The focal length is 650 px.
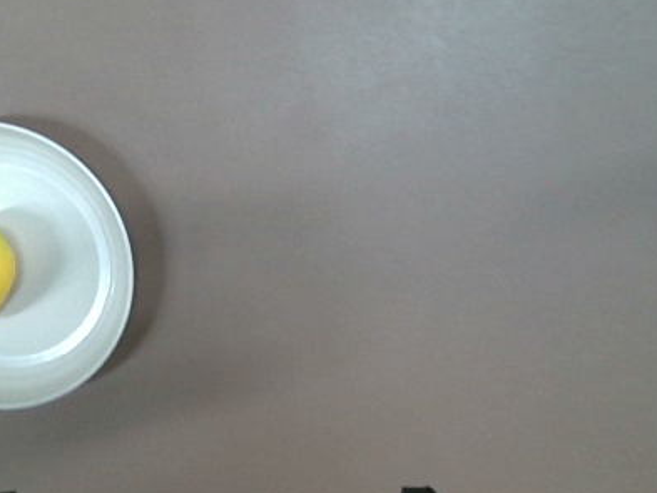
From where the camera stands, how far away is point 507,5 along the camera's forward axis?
0.430 m

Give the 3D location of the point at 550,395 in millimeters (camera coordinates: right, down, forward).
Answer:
(156, 106, 476)

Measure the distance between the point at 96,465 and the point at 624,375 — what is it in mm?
388

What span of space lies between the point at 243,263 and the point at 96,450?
0.597 ft

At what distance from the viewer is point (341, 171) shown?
0.441 metres

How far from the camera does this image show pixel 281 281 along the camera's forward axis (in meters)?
0.451

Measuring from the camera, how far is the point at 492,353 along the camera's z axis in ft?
1.535

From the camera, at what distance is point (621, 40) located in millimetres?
438

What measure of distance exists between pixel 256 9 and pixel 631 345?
34.4 centimetres

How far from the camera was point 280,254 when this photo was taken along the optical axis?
0.447 meters

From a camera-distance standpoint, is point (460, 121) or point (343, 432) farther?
point (343, 432)

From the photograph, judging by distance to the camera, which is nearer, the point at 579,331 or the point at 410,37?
the point at 410,37

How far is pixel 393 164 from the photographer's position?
0.442m

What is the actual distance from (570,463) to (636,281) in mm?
139

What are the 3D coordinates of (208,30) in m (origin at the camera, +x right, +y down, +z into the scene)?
(-0.079, -0.141, 0.420)

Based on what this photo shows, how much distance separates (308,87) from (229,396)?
224 millimetres

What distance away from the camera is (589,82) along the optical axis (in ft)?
1.448

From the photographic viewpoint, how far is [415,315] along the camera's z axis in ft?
1.509

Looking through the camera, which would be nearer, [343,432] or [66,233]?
[66,233]

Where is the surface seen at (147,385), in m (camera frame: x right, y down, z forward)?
(-0.131, 0.101, 0.457)

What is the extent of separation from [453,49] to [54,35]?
263 millimetres
